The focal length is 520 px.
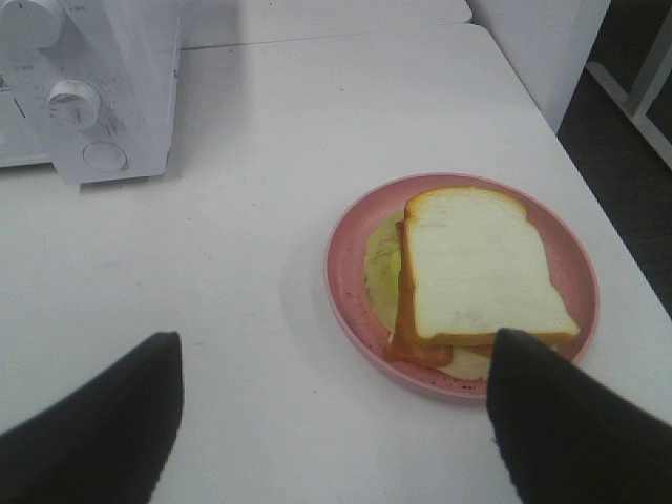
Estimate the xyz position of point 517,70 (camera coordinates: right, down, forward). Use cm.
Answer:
(21.7, -19.2, 63.1)

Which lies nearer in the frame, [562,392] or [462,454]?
[562,392]

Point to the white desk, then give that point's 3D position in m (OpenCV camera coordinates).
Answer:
(243, 253), at (-0.082, 0.019, 0.461)

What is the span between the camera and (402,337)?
0.373 m

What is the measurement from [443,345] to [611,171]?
4.650 feet

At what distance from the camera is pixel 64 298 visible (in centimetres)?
43.5

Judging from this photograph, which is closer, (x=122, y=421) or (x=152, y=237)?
(x=122, y=421)

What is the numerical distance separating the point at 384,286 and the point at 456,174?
133 millimetres

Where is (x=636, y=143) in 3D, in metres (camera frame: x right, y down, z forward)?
(0.926, -0.272, 1.629)

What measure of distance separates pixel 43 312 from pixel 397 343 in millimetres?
284

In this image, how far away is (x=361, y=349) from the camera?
375mm

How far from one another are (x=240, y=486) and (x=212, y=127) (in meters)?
0.371

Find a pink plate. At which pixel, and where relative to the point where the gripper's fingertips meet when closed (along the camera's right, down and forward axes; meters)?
[352, 275], offset (0.013, 0.005, 0.313)

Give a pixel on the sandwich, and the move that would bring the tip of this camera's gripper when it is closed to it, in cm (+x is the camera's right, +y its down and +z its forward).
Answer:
(473, 275), offset (9.9, 0.0, 25.9)

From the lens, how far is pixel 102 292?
43.8 centimetres

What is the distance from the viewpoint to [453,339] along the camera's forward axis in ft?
1.164

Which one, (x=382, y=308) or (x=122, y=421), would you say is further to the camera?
(x=382, y=308)

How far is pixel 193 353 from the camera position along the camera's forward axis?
40.0cm

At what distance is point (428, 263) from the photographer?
0.384m

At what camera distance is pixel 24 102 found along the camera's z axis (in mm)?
423
